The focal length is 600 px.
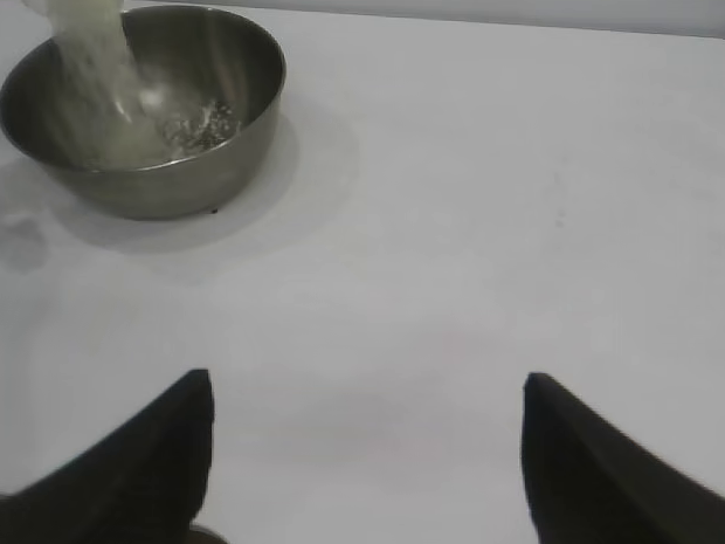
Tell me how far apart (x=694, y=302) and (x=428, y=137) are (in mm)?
237

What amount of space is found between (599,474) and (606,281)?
1.124 ft

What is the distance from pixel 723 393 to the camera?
353 mm

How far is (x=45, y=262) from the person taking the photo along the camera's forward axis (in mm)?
420

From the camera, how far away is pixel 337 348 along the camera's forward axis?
1.228 feet

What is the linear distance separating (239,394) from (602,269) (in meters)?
0.255

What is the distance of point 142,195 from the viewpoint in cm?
39.6

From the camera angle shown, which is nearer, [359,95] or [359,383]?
[359,383]

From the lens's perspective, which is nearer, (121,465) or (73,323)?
(121,465)

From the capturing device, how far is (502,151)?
1.621ft

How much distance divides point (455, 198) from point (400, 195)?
0.042m

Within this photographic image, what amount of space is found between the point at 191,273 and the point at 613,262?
292mm

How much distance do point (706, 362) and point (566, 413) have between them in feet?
1.042

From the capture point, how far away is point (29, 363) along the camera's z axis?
1.214 ft

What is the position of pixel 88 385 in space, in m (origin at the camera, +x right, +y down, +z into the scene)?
(-0.161, 0.067, 0.360)

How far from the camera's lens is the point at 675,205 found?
1.484ft

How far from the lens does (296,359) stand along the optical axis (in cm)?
37.0

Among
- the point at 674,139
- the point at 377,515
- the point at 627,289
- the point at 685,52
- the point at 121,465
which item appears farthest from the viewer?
the point at 685,52

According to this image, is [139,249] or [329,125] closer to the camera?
[139,249]

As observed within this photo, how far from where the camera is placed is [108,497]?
0.251 feet

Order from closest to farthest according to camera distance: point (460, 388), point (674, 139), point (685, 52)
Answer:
point (460, 388)
point (674, 139)
point (685, 52)

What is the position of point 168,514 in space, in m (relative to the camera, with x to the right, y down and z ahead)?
(-0.031, 0.039, 0.099)

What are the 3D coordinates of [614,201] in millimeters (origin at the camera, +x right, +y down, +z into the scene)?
(192, -54, 455)
